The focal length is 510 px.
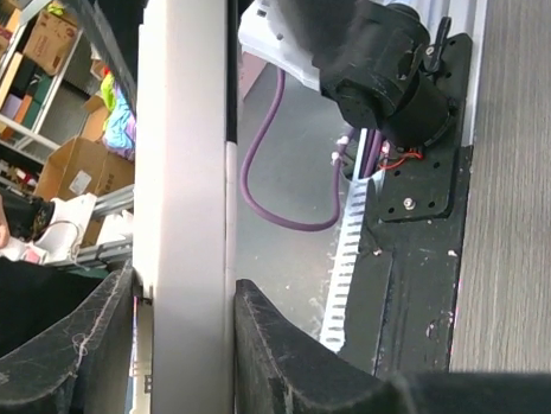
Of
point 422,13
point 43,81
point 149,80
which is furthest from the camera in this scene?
point 43,81

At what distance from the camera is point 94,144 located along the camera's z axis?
2.754 m

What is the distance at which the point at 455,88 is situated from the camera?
1.723 ft

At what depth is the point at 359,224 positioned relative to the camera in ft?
1.768

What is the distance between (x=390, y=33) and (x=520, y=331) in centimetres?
24.3

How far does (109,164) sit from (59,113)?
1384 millimetres

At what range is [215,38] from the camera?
141 mm

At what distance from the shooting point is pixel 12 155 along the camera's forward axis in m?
3.566

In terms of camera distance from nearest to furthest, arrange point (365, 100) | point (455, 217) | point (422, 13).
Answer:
point (365, 100)
point (455, 217)
point (422, 13)

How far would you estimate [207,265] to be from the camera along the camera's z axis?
0.414 ft

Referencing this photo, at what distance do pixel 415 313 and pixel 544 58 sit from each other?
0.806 ft

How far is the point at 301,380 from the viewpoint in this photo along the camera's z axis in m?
0.073

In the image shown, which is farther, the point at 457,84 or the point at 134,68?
the point at 457,84

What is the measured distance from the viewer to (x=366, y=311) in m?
0.484

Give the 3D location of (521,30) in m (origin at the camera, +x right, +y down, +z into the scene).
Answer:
(0.221, -0.161, 0.512)

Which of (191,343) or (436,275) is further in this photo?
(436,275)

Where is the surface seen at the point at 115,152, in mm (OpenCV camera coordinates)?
(-906, -309, 2805)

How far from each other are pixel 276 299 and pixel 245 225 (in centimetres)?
13.3

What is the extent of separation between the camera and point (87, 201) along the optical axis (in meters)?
1.033

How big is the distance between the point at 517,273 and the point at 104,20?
14.05 inches

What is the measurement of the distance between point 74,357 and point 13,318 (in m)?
0.968

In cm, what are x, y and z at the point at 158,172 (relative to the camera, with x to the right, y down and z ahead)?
(-3.0, -0.9, 12.9)

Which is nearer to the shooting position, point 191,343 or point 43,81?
point 191,343
